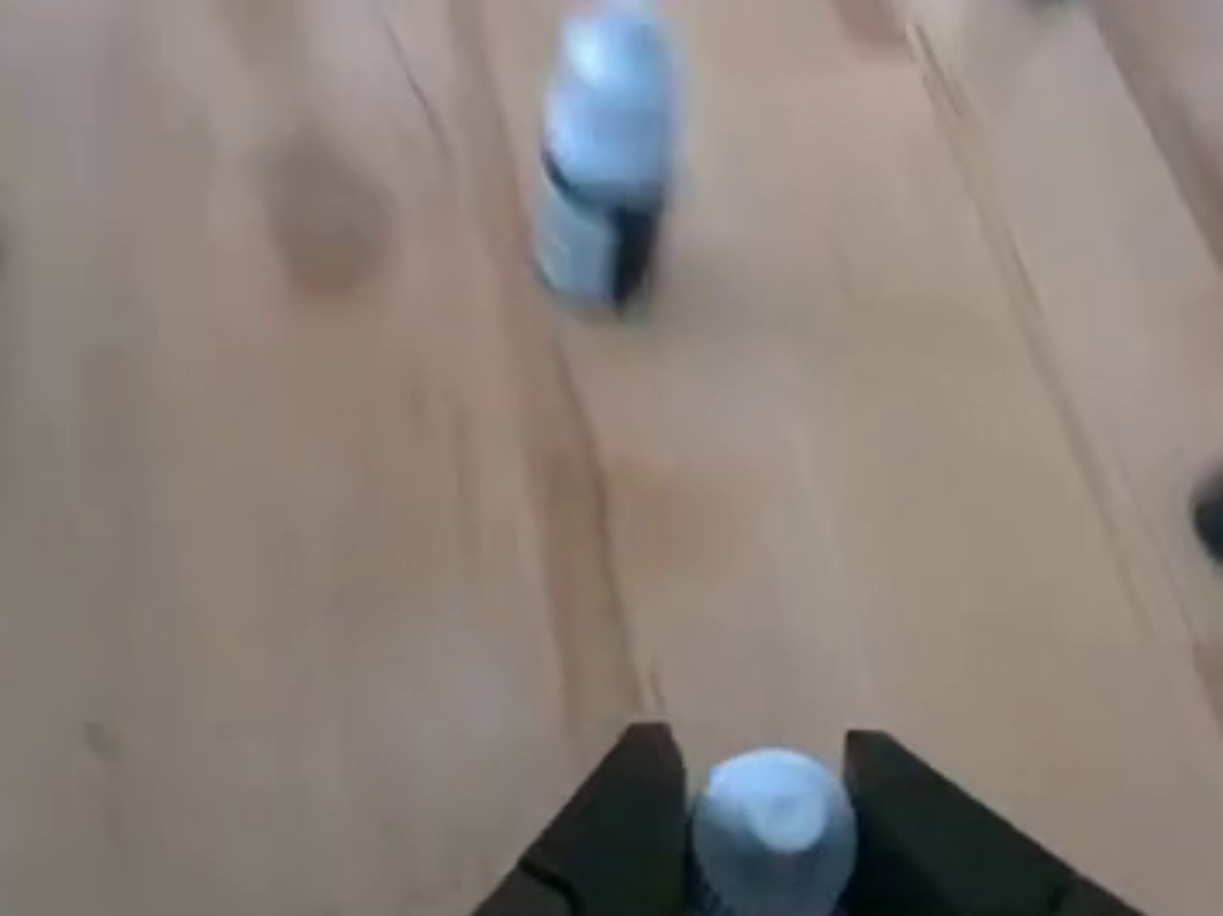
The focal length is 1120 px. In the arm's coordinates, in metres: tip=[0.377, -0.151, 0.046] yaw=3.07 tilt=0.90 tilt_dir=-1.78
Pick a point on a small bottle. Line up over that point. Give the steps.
Small bottle: at (766, 855)
Spot straight below the gripper: (722, 901)
Error right in the image ≈ -0.007 m, ignoring height (the point only appears right of the landing spot because of the viewpoint)
Error up in the image ≈ -0.013 m, ignoring height (the point only appears above the landing spot because of the viewpoint)
Image right, in the arm's axes = (cos(yaw), sin(yaw)) = (cos(3.07), sin(3.07)) = (-0.997, 0.072)
Image up, in the arm's axes = (-sin(yaw), cos(yaw)) = (-0.072, -0.997)
Move = error right * image right + error up * image up = -0.007 * (-0.997, 0.072) + (-0.013) * (-0.072, -0.997) = (0.008, 0.012) m
New position = tip + move = (0.377, -0.151) + (0.008, 0.012) = (0.385, -0.139) m
Distance to move = sqrt(0.008^2 + 0.012^2) = 0.014 m
Already lined up (within 0.02 m)? 0.014 < 0.02, so yes
